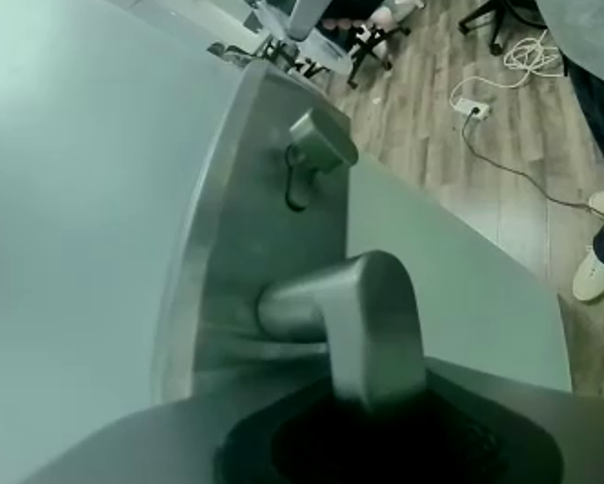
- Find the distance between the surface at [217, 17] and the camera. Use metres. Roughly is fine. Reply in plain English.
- It's roughly 2.9m from the lens.
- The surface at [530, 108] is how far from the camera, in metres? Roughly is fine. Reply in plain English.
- Around 0.8m.
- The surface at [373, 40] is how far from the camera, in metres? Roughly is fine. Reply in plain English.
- Depth: 1.7m.
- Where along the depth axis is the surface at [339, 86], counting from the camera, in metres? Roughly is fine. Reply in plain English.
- It's 2.2m away.
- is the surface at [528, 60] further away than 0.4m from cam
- yep
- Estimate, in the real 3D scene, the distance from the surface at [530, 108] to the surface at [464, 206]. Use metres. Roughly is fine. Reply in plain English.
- About 0.5m, straight-line.
